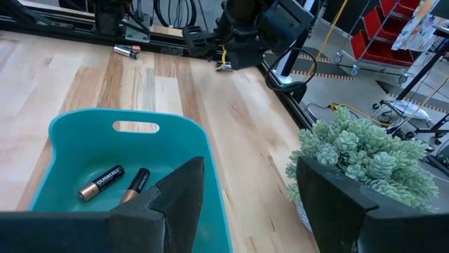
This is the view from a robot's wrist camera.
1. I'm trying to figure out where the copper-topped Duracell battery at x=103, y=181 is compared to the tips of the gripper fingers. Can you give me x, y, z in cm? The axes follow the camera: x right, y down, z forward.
(-14.3, 3.9, 13.1)
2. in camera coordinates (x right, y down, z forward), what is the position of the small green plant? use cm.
(11.7, 1.7, 21.4)
